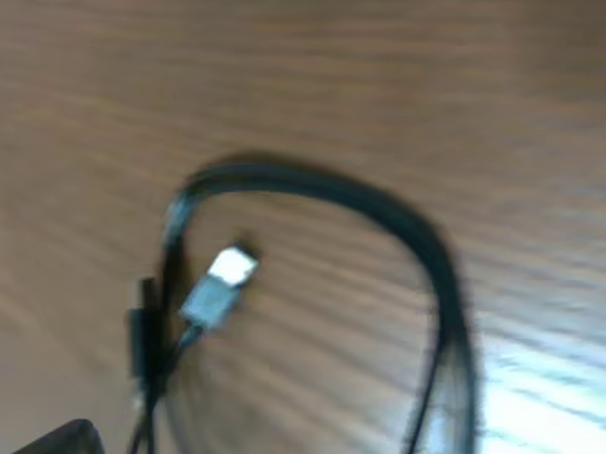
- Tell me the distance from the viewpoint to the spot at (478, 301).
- ~0.172 m
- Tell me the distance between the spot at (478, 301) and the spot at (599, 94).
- ~0.067 m
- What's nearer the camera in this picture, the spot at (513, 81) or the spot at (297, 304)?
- the spot at (513, 81)
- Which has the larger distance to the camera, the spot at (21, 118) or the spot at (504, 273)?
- the spot at (21, 118)
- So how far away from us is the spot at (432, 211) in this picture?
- ~0.178 m
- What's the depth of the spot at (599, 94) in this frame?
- ~0.144 m
